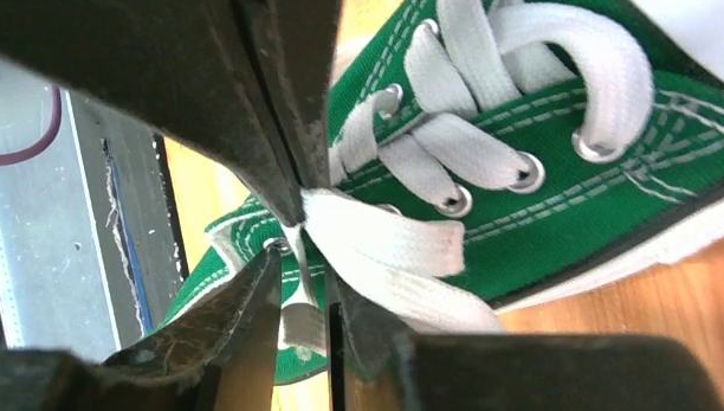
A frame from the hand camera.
[request] From where this photo was taken, how far away is point (483, 205) in centimeters? No need to be exact.
[reply] approximately 12 cm
[request] the depth at point (708, 74) in centimeters? No need to be exact.
[reply] approximately 9 cm
[request] is point (279, 50) behind point (146, 172) depth-wise
Reply YES or NO.
[reply] NO
[request] Which object, point (86, 190) or point (576, 252), has more distance to the camera?
[reply] point (86, 190)
[request] At what distance from the camera does point (699, 210) appear in centimeters? No need to be exact.
[reply] approximately 11 cm
[request] How far from point (483, 205) is point (86, 190) in centimeters? No need to be exact.
[reply] approximately 37 cm
